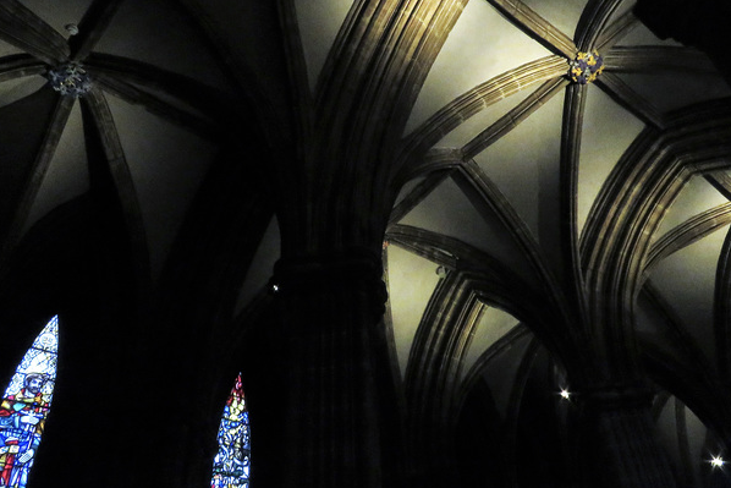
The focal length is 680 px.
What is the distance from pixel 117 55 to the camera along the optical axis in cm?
1026

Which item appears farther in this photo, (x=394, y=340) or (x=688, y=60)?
(x=394, y=340)

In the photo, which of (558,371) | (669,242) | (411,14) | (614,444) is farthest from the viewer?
(558,371)

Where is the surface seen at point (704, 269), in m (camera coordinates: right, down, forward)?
(7.50, 0.57, 14.55)

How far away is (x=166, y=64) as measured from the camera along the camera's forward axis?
10.3m

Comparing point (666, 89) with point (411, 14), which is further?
point (666, 89)

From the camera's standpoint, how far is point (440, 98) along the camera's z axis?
34.8 ft

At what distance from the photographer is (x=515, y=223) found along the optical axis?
1276 centimetres

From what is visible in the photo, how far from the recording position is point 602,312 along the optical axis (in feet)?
40.7

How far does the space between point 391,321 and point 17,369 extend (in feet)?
23.4

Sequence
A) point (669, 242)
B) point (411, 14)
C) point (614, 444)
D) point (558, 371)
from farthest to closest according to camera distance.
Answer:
point (558, 371) → point (669, 242) → point (614, 444) → point (411, 14)

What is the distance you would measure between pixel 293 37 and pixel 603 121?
18.9 ft

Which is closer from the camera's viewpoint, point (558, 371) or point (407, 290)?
point (407, 290)

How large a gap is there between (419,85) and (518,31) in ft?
6.46

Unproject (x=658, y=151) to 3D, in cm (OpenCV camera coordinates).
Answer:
(532, -169, 1197)

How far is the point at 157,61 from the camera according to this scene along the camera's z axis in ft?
33.8

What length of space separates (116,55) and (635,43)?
8036mm

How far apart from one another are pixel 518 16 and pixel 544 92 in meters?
1.68

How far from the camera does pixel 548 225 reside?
1279 cm

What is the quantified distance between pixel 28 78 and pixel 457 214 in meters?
7.55

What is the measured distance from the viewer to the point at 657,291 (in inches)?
592

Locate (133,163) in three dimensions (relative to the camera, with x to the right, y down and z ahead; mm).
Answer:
(-3861, -1352, 11509)

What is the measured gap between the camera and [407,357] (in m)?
15.0
